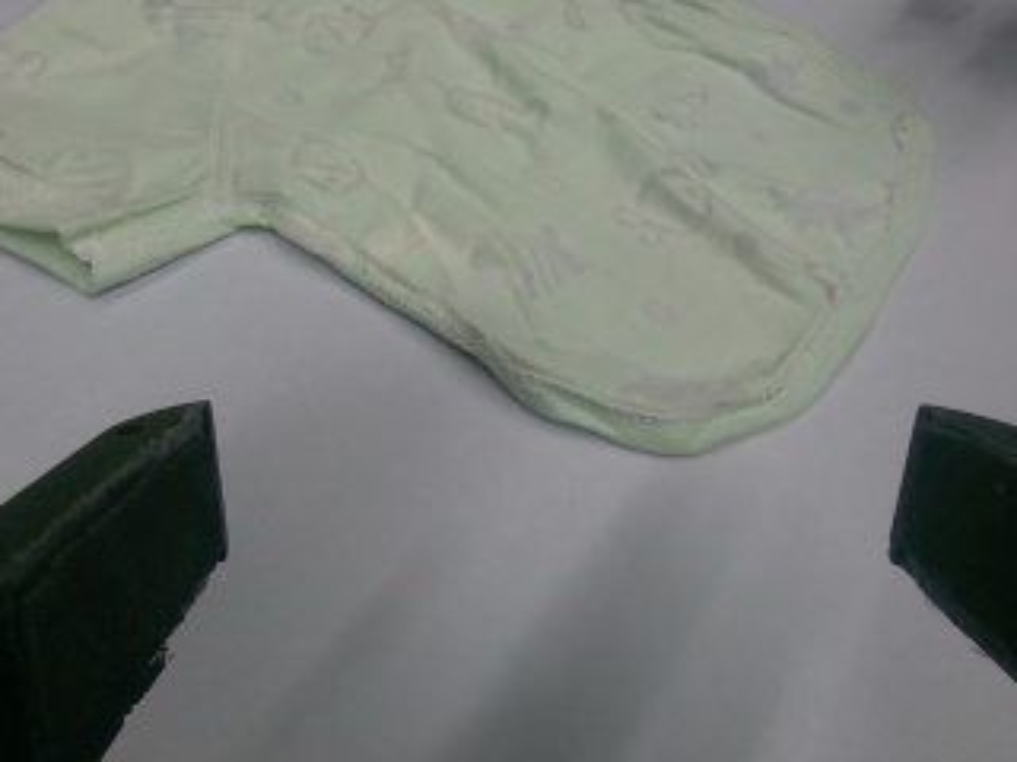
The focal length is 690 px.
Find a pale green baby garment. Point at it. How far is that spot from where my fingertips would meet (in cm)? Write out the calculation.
Where the fingertips would meet: at (554, 427), depth ≈ 11.4 cm
Pale green baby garment: at (611, 182), depth ≈ 20.5 cm
Ahead = object depth - fingertip depth = 20.5 - 11.4 = 9.1 cm
Right of the fingertips ≈ 2.5 cm
Down from the fingertips ≈ -6.7 cm
Straight-line distance = √(ahead² + right² + down²) = √(9.1² + 2.5² + (-6.7)²) = 11.6 cm
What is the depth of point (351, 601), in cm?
13.1
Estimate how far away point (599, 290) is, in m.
0.180
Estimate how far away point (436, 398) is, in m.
0.158
